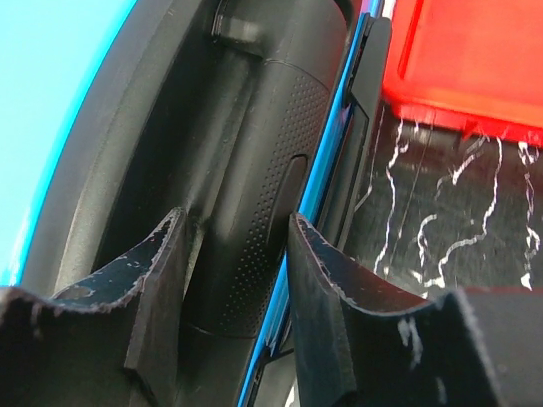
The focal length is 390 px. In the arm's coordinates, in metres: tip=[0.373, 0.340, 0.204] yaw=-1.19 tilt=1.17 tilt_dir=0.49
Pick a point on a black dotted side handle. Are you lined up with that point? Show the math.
Black dotted side handle: at (258, 177)
Spot straight below the gripper: (237, 222)
Error right in the image ≈ 0.012 m
Error up in the image ≈ 0.012 m
Image right, in the arm's axes = (cos(yaw), sin(yaw)) = (cos(-1.19), sin(-1.19)) = (0.372, -0.928)
Image up, in the arm's axes = (-sin(yaw), cos(yaw)) = (0.928, 0.372)
Move = error right × image right + error up × image up = 0.012 × (0.372, -0.928) + 0.012 × (0.928, 0.372) = (0.016, -0.007) m
Goal = tip + move = (0.373, 0.340) + (0.016, -0.007) = (0.389, 0.333) m
Length of the move = √(0.016² + (-0.007)²) = 0.017 m
Lined up (within 0.02 m)? 0.017 < 0.02, so yes
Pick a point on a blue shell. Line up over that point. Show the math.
Blue shell: at (18, 77)
Spot straight below the gripper: (237, 222)
Error right in the image ≈ -0.085 m
Error up in the image ≈ 0.060 m
Image right, in the arm's axes = (cos(yaw), sin(yaw)) = (cos(-1.19), sin(-1.19)) = (0.372, -0.928)
Image up, in the arm's axes = (-sin(yaw), cos(yaw)) = (0.928, 0.372)
Move = error right × image right + error up × image up = -0.085 × (0.372, -0.928) + 0.060 × (0.928, 0.372) = (0.024, 0.101) m
Goal = tip + move = (0.373, 0.340) + (0.024, 0.101) = (0.397, 0.441) m
Length of the move = √(0.024² + 0.101²) = 0.104 m
Lined up already (within 0.02 m)? 0.104 ≥ 0.02, so no
